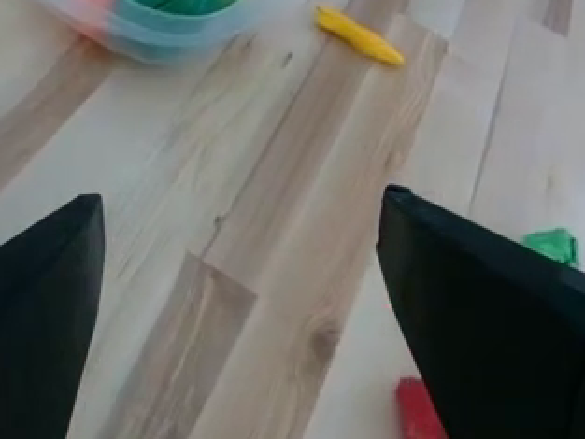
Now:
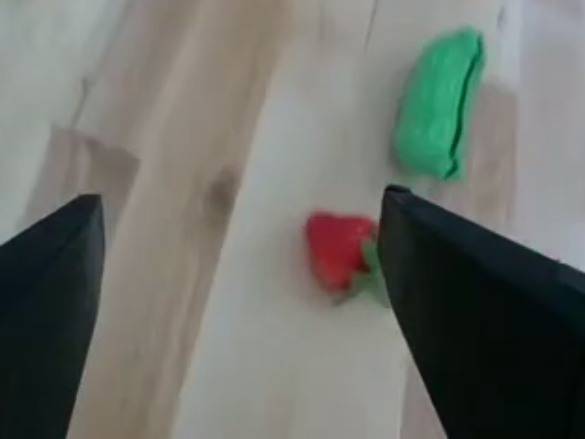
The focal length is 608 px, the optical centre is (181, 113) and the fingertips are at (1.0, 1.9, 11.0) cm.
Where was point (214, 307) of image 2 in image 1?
out of view
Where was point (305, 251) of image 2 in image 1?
[396, 411]
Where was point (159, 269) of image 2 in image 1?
[262, 401]
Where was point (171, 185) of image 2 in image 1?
[280, 325]
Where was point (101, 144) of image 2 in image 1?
[225, 276]
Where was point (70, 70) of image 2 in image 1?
[206, 206]
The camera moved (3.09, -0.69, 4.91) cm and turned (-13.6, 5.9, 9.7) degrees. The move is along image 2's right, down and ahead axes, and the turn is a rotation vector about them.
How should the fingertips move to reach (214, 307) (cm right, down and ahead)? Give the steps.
Same point in image 1: out of view, so can't triangulate
Depth ~ 23.9 cm
Right of the camera = (x - centre x) * depth / focal length = (214 - 181) * 23.9 / 608 = 1.3 cm
Down from the camera = (y - centre y) * depth / focal length = (307 - 113) * 23.9 / 608 = 7.6 cm
Offset = (right, down, depth) - fingertips = (1.3, 7.6, 23.9) - (1.0, 1.9, 11.0) = (0.3, 5.7, 12.9) cm
Between the fingers? no
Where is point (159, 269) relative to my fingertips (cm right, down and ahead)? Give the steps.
Same point in image 1: (262, 401)
Lens distortion: small
Without the rotation = (262, 401) rotated by (13.6, -5.9, -9.7) degrees = (227, 227)
Disparity in x = 227 - 159 = 68 px
Pixels from centre = 227 - 181 = 46 px
Depth = (focal length * move right - pixels from centre * move ahead) / disparity = (608 * 3.09 - 46 * 4.91) / 68 = (1878.72 - 225.86) / 68 = 1652.86 / 68 = 24.3 cm
Right of the camera = (x - centre x) * depth / focal length = (159 - 181) * 24.3 / 608 = -0.9 cm
Down from the camera = (y - centre y) * depth / focal length = (269 - 113) * 24.3 / 608 = 6.2 cm
Offset = (right, down, depth) - fingertips = (-0.9, 6.2, 24.3) - (1.0, 1.9, 11.0) = (-1.9, 4.3, 13.3) cm
Between the fingers? no
